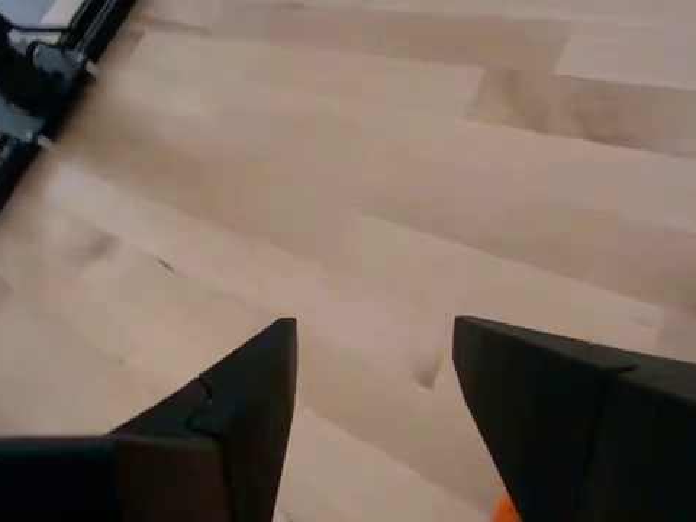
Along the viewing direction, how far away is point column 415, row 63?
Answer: Point column 415, row 63 sits about 15.0 inches away.
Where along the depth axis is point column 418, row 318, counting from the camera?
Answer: Point column 418, row 318 sits about 12.0 inches away.
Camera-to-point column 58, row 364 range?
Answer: Roughly 16.2 inches.
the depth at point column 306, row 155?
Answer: 15.3 inches.
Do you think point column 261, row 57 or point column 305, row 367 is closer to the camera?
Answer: Point column 305, row 367, by the look of it.
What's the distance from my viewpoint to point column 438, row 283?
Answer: Roughly 12.1 inches from the viewpoint.
